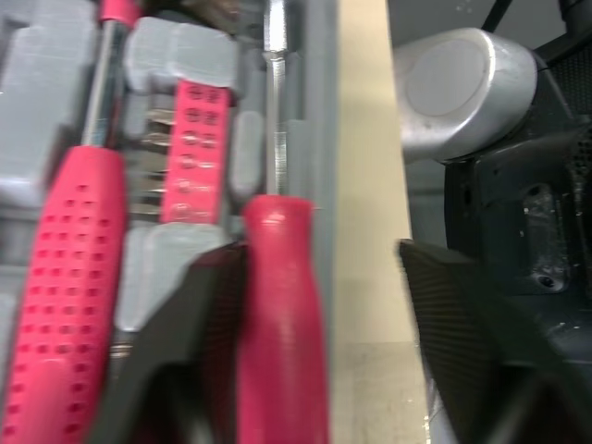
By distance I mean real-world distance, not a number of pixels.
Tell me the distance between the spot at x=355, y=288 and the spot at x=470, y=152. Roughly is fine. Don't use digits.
Two hundred nine millimetres.

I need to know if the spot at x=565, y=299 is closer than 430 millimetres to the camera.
Yes.

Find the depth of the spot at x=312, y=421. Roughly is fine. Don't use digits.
Eighty-one millimetres.

